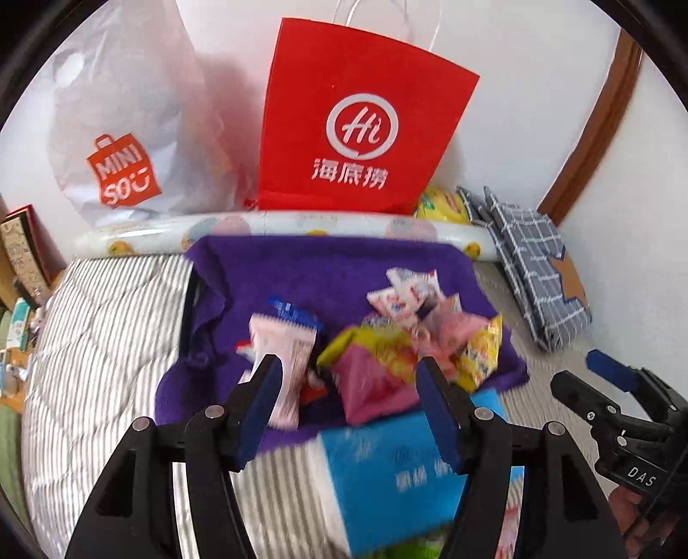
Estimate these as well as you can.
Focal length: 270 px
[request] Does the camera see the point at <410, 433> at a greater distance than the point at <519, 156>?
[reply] No
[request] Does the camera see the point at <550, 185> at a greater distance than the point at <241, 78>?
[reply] Yes
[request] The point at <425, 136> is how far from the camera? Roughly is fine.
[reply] 28cm
